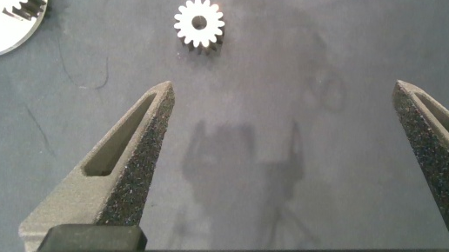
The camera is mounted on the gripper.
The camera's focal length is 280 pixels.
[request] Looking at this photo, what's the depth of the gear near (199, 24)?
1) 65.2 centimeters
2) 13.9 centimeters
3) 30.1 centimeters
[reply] 3
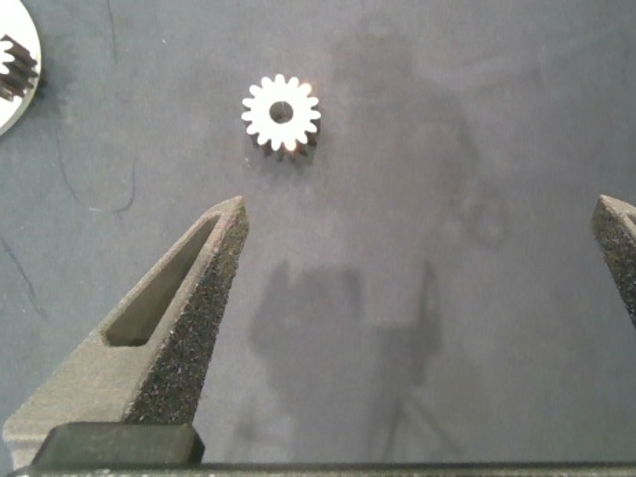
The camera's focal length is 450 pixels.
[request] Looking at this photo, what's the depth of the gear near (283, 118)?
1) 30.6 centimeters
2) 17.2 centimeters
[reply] 1
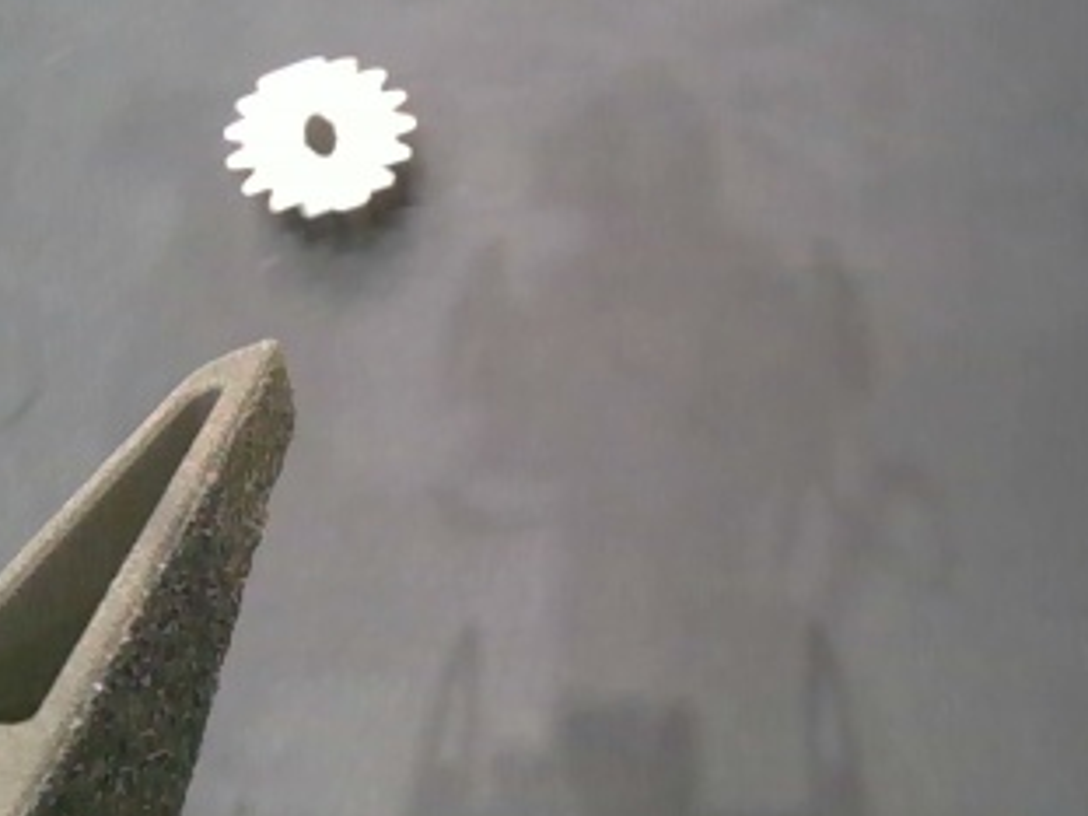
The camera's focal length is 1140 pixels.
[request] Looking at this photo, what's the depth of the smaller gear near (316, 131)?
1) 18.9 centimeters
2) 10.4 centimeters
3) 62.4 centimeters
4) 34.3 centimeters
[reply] 4
